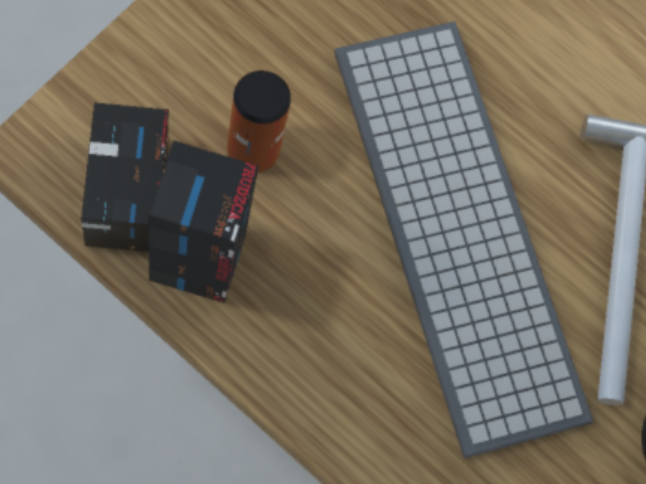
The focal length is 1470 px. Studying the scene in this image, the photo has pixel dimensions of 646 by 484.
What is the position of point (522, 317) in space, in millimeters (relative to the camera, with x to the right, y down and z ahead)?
(193, 73, 1428)

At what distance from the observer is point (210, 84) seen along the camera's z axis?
148.7 cm

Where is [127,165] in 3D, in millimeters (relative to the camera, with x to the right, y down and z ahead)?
(-181, -71, 1362)

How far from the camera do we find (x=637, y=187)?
4.838ft

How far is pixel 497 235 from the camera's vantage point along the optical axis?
4.763 ft

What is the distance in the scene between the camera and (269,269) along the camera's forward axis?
4.701 ft

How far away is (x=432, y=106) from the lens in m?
1.487

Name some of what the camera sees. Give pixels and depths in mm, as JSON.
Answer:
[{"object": "keyboard", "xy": [462, 241], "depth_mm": 1446}, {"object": "can", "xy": [259, 118], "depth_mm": 1337}, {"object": "hammer", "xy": [627, 233], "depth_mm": 1458}, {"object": "box", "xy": [199, 220], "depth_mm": 1236}]

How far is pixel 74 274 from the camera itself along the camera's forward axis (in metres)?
2.244

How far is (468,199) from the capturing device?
1460 millimetres

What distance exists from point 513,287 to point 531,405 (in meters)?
0.117

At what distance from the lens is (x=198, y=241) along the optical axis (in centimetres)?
126.1

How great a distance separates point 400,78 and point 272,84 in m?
0.192

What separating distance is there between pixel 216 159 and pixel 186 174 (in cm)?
2.9
